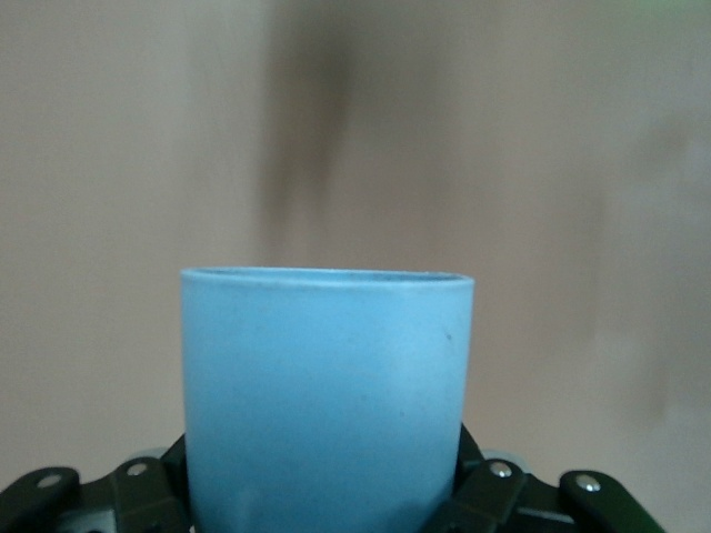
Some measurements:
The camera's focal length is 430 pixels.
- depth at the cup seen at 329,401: 0.088 m
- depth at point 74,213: 0.409 m
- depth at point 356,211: 0.461 m
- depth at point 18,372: 0.398 m
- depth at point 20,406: 0.398 m
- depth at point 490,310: 0.490 m
